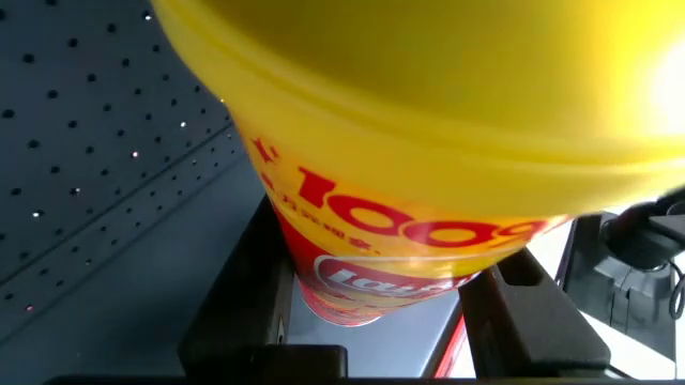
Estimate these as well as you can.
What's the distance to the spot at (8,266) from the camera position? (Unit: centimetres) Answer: 24.1 cm.
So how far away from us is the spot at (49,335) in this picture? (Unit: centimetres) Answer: 27.8 cm.
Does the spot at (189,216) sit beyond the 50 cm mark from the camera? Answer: Nope.
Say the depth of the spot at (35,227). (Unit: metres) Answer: 0.243 m.
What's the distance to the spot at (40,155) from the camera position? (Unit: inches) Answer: 8.7 in.
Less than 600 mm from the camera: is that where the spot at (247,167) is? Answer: Yep.
